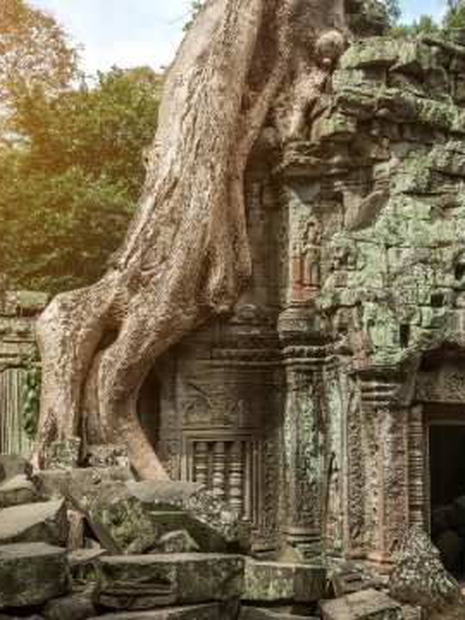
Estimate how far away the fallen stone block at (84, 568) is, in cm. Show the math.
Edges: (68, 555), (105, 555)
Physical size ≈ 22.6 cm
Apparent size = 105 - 68 = 37 px
Focal length ≈ 810 px
Distance from the camera = focal length * physical size / apparent size = 810 * 22.6 / 37 = 494.8 cm
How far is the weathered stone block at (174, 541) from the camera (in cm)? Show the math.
Edges: (155, 546), (199, 546)
Physical size ≈ 28.7 cm
Apparent size = 199 - 155 = 44 px
Distance from the camera = focal length * physical size / apparent size = 810 * 28.7 / 44 = 528.3 cm
